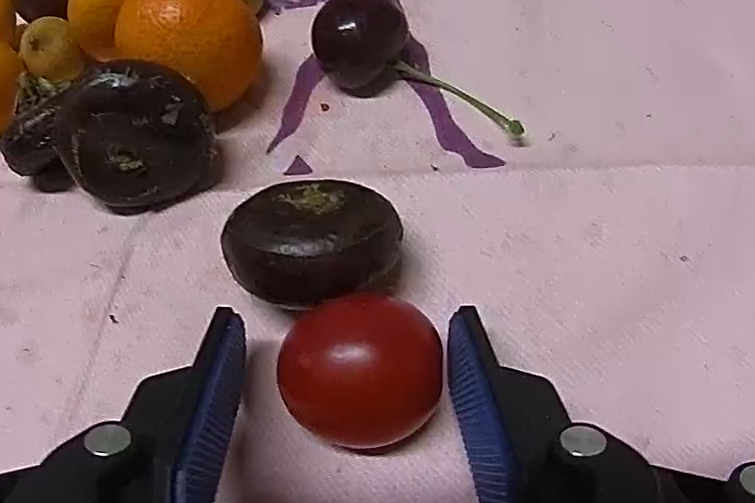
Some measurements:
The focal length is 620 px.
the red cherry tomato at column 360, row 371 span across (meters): 0.030
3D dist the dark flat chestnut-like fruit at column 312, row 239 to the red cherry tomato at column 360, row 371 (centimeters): 2.9
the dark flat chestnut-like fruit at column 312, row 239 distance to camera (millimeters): 120
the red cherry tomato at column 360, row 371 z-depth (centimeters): 10.2
